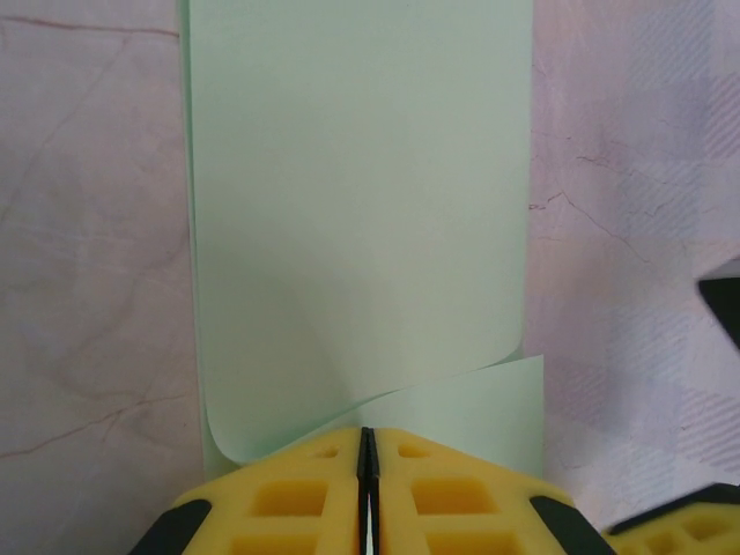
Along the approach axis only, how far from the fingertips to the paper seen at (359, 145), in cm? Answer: 2.4
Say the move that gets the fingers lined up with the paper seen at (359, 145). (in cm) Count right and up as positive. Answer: [-0.2, 5.7]
